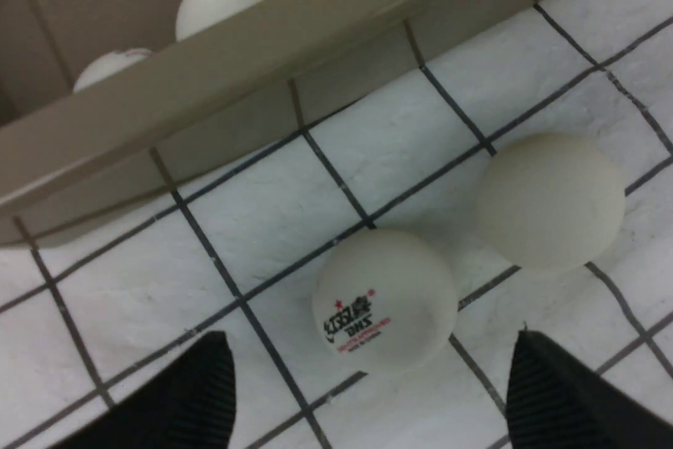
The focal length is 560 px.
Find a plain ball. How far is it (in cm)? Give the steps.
Location: (552, 189)
Endpoints: (478, 202), (624, 202)
Size in the image = 624 - 478 = 146 px
True size ≈ 4.0 cm
Distance = focal length × true size / size in the image = 560 × 4.0 / 146 = 15.3 cm
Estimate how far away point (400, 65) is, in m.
0.184
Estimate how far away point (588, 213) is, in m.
0.153
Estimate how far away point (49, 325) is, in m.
0.176
